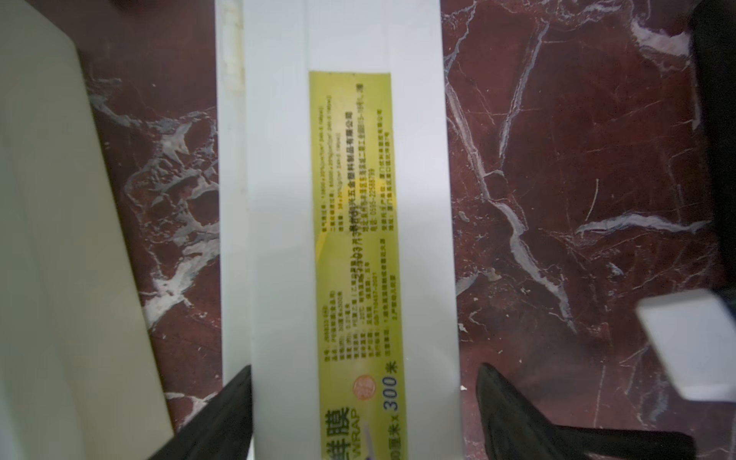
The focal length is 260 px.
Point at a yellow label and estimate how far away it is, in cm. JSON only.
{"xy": [354, 178], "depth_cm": 9.3}
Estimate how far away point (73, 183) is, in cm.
13.8
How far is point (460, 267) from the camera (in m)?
0.192
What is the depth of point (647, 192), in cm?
21.6
